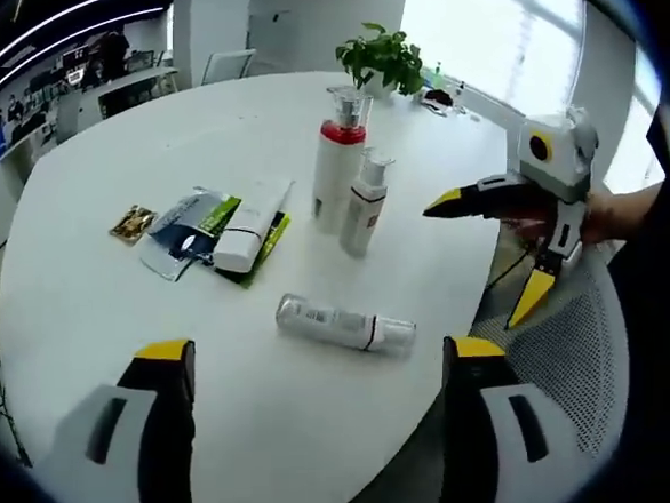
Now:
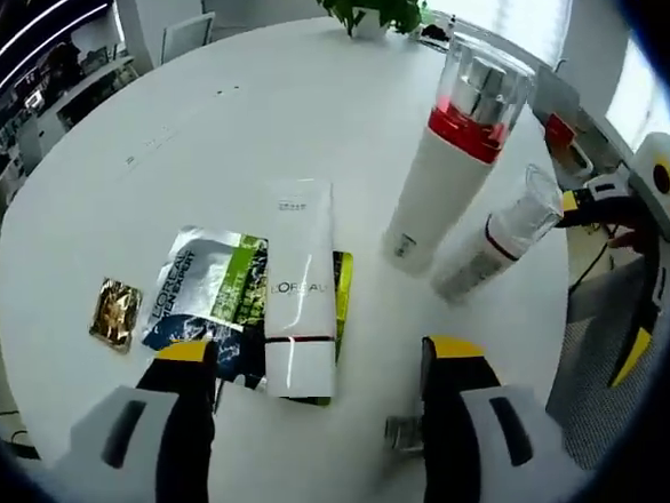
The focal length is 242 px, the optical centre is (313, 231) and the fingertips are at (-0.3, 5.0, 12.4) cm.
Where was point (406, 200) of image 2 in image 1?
[316, 176]
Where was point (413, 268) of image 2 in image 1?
[326, 227]
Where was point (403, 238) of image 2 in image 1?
[316, 202]
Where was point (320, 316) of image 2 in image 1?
[256, 224]
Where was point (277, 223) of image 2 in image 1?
[252, 191]
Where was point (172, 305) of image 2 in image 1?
[176, 220]
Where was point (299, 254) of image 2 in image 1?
[258, 206]
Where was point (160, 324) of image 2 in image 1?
[165, 228]
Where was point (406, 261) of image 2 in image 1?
[321, 221]
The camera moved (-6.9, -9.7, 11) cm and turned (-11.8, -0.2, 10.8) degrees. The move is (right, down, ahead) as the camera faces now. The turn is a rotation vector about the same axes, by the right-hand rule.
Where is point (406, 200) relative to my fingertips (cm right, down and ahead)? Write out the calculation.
Same point in image 1: (316, 176)
Lens distortion: small
With the camera's turn undone = (316, 176) rotated by (11.8, 0.2, -10.8) degrees = (301, 121)
Disparity in x = 301 - 406 = -105 px
Pixels from centre = 301 - 313 = -12 px
Depth = (focal length × move right - pixels from centre × move ahead) / disparity = (242 × (-6.9) - (-12) × 11) / (-105) = (-1669.8 - (-132)) / (-105) = -1537.8 / (-105) = 14.6 cm
Right of the camera ≈ 6.0 cm
Down from the camera ≈ -2.0 cm
From the fingertips = (right, down, depth) - fingertips = (6.0, -2.0, 14.6) - (-0.3, 5.0, 12.4) = (6.3, -7.0, 2.2) cm
Between the fingers? no
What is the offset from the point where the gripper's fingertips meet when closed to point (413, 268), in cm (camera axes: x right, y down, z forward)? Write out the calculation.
Same point in image 1: (326, 227)
Lens distortion: small
With the camera's turn undone = (326, 227) rotated by (11.8, 0.2, -10.8) degrees = (321, 174)
Disparity in y = 174 - 268 = -94 px
Pixels from centre = 174 - 231 = -57 px
Depth = (focal length × move down - pixels from centre × move ahead) / disparity = (242 × (-9.7) - (-57) × 11) / (-94) = (-2347.4 - (-627)) / (-94) = -1720.4 / (-94) = 18.3 cm
Right of the camera ≈ 8.1 cm
Down from the camera ≈ 3.0 cm
From the fingertips = (right, down, depth) - fingertips = (8.1, 3.0, 18.3) - (-0.3, 5.0, 12.4) = (8.4, -2.0, 5.9) cm
Between the fingers? no
